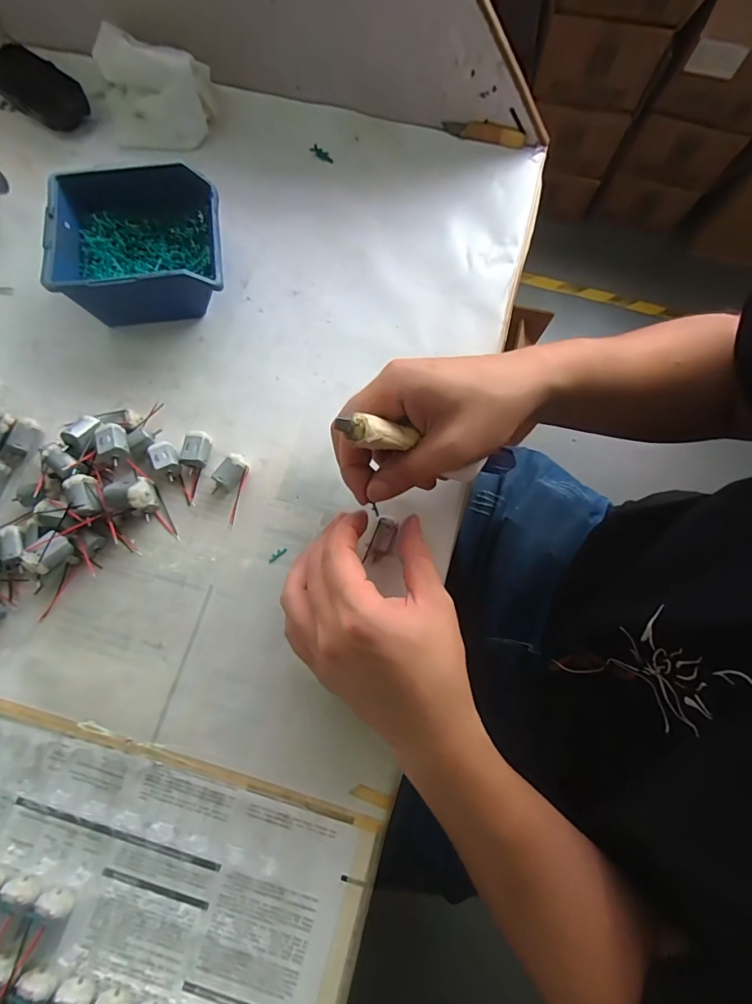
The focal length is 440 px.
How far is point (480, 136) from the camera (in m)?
0.425
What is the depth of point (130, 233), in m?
0.332
